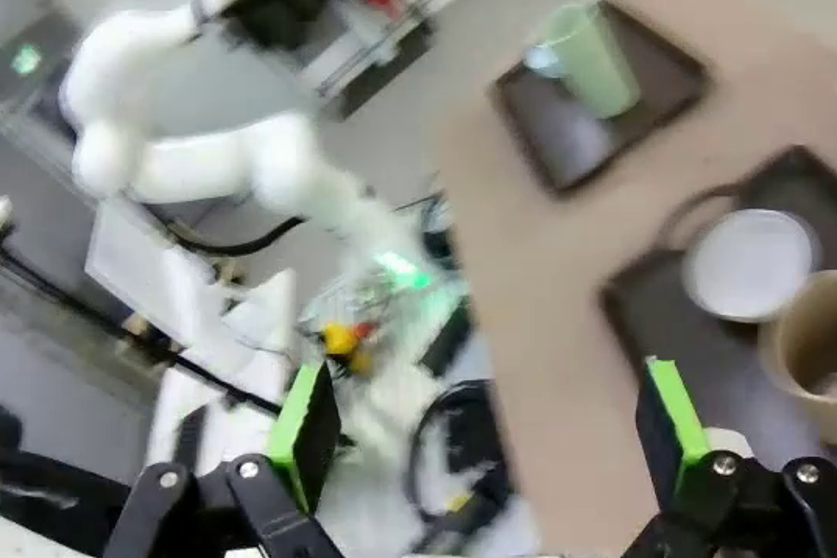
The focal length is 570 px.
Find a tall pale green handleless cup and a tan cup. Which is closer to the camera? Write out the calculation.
Tall pale green handleless cup: pixel (597, 74), depth ≈ 74.1 cm
Tan cup: pixel (836, 349), depth ≈ 35.9 cm
Comparison: 35.9 < 74.1
Closer to the camera: tan cup
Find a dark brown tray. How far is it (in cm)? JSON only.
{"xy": [569, 144], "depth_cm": 83.1}
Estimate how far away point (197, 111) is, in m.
4.162
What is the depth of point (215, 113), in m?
4.201
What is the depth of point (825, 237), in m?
0.487
